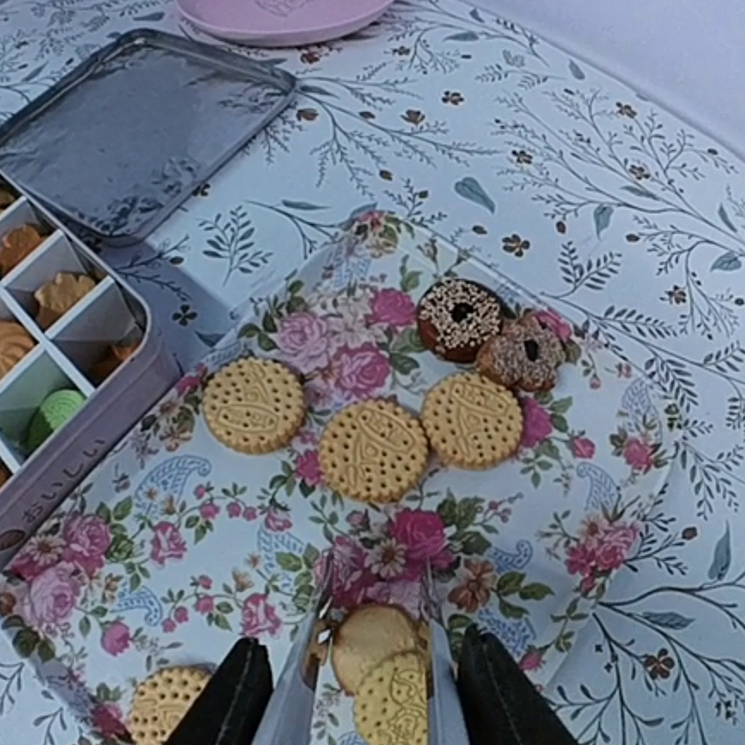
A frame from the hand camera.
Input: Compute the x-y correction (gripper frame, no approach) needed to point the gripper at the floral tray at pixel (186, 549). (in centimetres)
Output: left 7.7 centimetres, down 9.3 centimetres
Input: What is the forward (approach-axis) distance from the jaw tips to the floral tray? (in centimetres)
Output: around 12.4 centimetres
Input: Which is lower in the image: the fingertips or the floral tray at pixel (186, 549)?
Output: the fingertips
